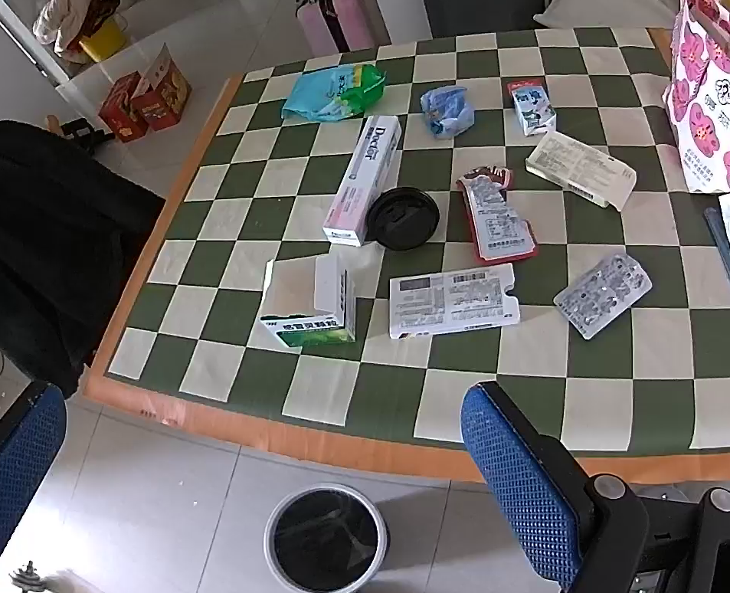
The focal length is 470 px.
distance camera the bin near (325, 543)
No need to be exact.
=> 1030 millimeters
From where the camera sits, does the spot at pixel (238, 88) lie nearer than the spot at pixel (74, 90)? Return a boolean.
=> true
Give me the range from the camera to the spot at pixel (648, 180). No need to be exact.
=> 534 millimeters
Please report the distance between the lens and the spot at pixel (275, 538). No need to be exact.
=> 901 millimeters
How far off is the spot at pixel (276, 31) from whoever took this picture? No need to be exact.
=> 2421 millimeters
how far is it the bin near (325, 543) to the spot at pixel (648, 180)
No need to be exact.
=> 996 millimeters
